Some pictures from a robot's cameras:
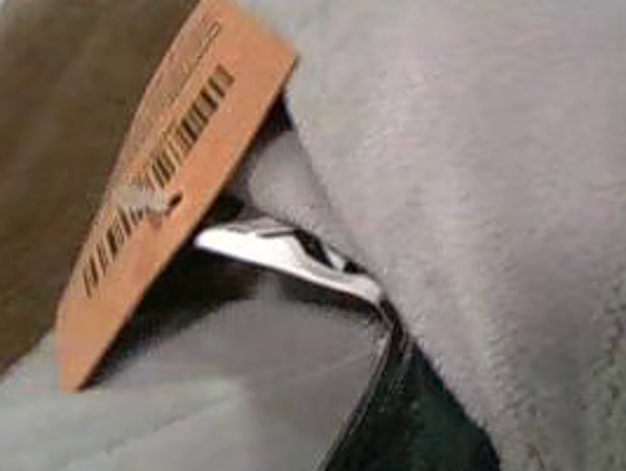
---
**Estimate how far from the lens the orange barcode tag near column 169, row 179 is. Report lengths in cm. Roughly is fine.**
12 centimetres

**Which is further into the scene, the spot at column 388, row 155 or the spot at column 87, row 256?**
the spot at column 87, row 256

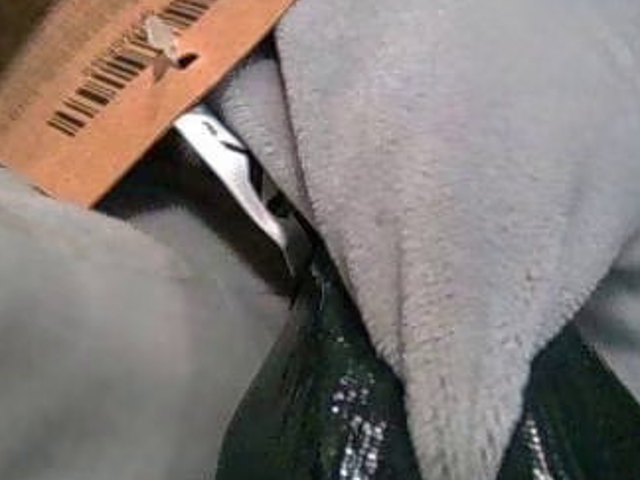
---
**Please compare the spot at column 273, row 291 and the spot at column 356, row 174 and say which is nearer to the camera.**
the spot at column 356, row 174

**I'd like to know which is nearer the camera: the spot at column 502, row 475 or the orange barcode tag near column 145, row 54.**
the spot at column 502, row 475

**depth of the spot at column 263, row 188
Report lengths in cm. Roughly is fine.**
10 centimetres

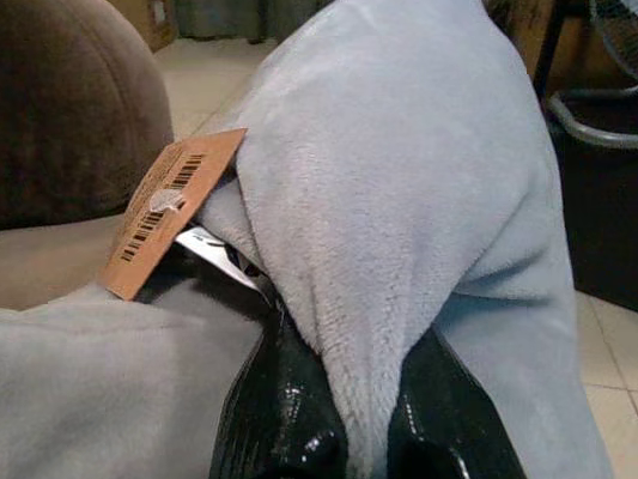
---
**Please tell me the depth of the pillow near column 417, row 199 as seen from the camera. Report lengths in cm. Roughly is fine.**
8 centimetres

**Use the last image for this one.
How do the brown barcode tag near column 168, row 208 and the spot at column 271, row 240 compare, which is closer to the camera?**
the spot at column 271, row 240

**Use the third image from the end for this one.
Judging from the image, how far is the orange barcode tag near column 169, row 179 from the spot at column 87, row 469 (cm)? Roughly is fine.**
4 centimetres

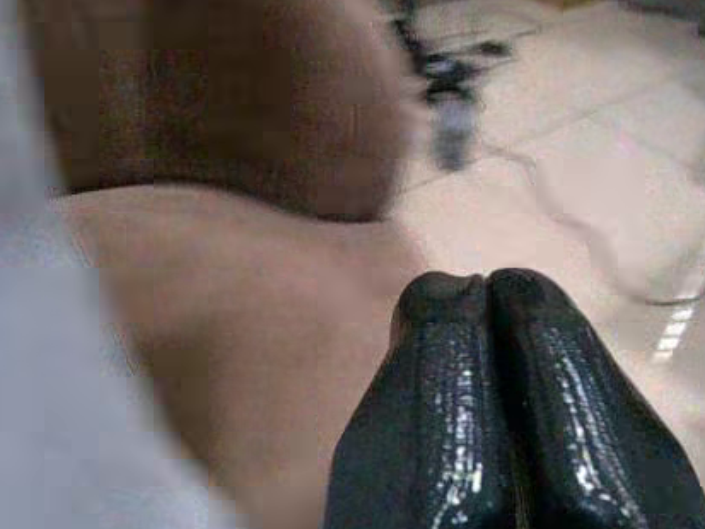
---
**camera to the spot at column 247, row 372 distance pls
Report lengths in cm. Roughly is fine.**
63 centimetres

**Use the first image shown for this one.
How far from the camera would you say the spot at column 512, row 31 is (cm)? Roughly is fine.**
8 centimetres

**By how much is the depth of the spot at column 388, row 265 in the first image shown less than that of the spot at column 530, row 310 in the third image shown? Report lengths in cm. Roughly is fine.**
5 centimetres

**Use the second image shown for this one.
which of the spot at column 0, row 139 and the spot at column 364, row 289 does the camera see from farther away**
the spot at column 0, row 139

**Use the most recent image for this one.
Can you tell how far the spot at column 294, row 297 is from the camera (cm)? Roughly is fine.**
70 centimetres

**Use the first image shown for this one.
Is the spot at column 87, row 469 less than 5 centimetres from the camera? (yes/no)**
no

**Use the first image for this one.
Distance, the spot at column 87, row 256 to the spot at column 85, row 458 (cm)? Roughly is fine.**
5 centimetres

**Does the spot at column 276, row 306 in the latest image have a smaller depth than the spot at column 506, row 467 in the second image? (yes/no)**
no

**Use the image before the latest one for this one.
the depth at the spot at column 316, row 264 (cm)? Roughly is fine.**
7 centimetres

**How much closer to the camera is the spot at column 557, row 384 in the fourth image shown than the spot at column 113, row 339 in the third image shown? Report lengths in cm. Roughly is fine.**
3 centimetres

